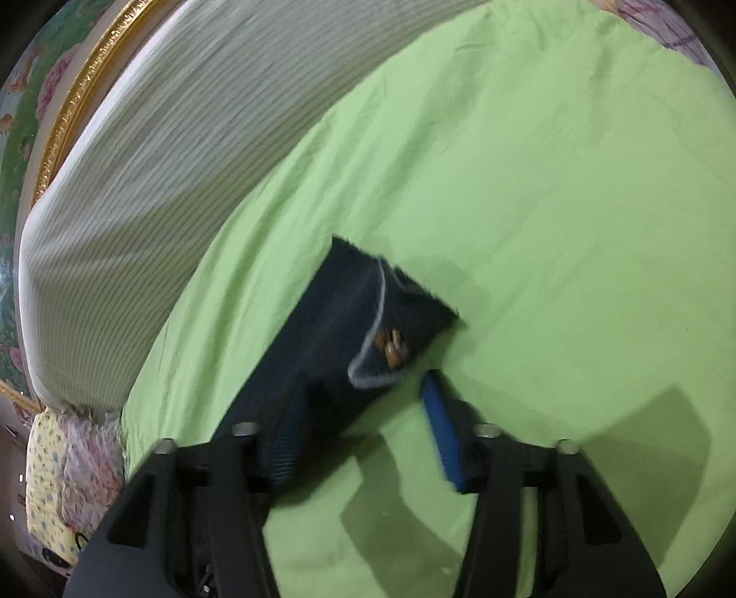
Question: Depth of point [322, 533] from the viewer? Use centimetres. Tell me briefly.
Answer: The camera is separated from point [322, 533] by 11.9 centimetres.

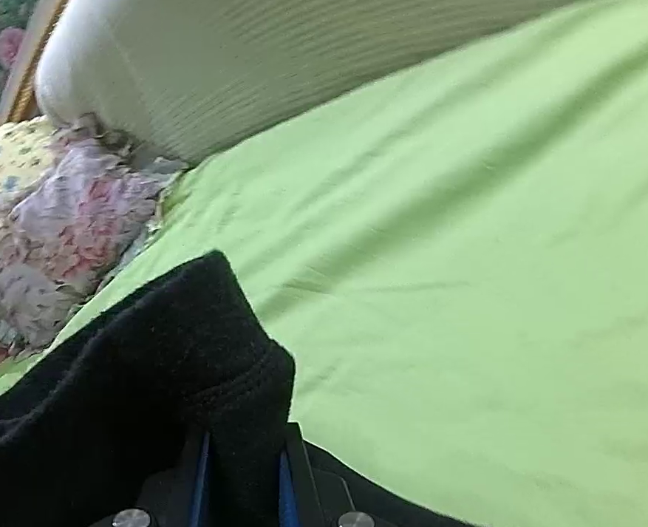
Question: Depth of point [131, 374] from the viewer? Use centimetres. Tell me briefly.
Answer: The camera is separated from point [131, 374] by 10.8 centimetres.

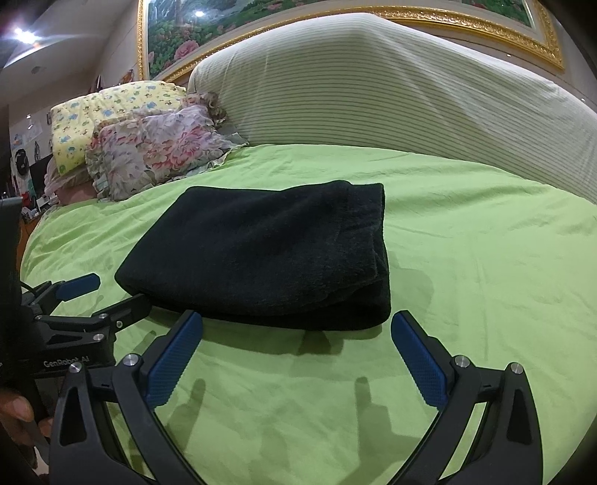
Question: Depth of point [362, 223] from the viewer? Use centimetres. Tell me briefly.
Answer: The camera is separated from point [362, 223] by 16.0 centimetres.

